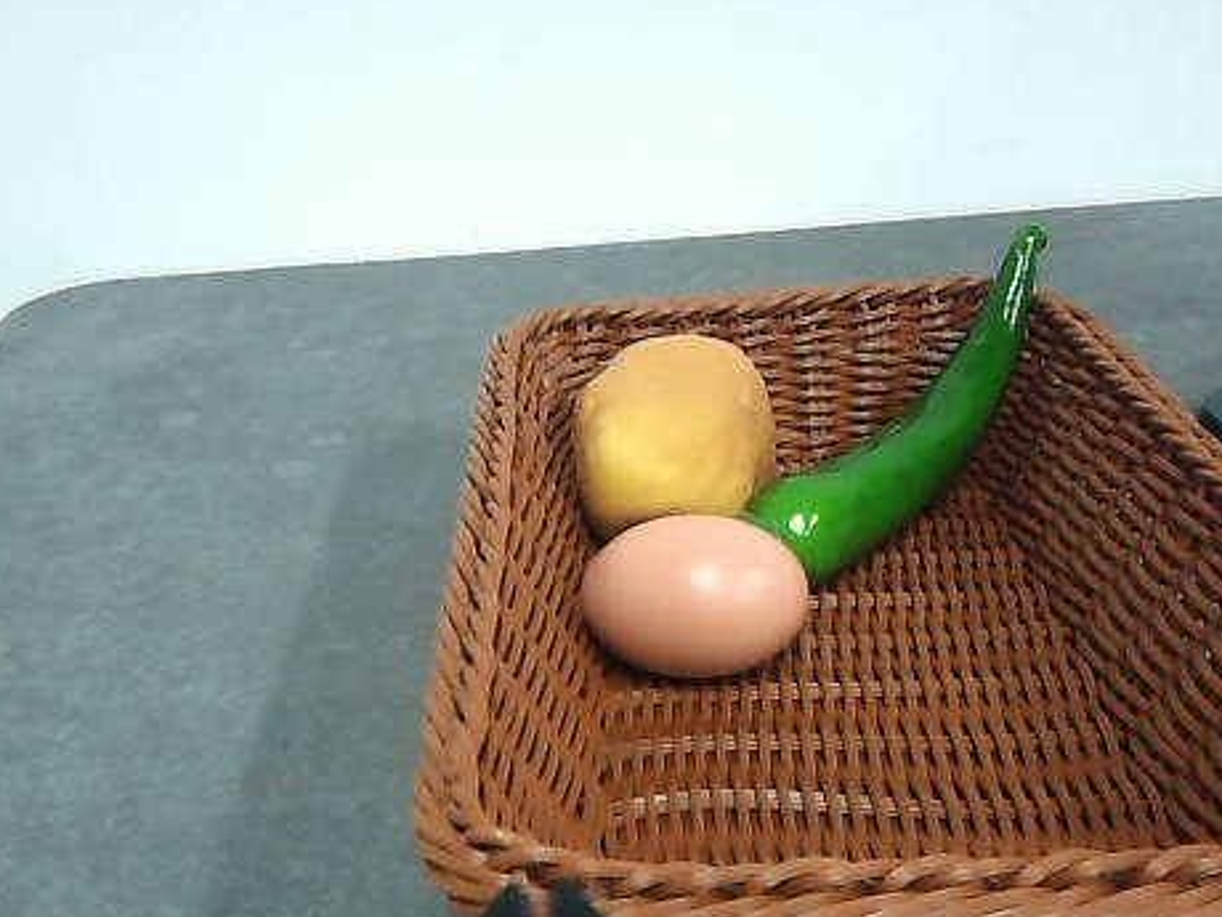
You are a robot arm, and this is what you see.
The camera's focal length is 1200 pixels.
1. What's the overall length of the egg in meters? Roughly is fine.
0.06
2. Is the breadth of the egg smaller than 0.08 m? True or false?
True.
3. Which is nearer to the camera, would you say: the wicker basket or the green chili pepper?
wicker basket
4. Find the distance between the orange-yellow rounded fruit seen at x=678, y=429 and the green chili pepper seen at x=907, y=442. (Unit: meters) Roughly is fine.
0.08
